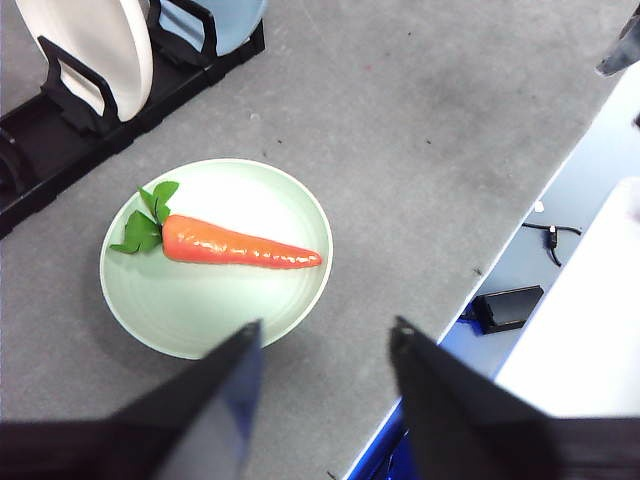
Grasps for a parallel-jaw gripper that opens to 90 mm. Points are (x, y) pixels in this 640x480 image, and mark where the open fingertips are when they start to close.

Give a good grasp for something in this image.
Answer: [[86, 287], [150, 277]]

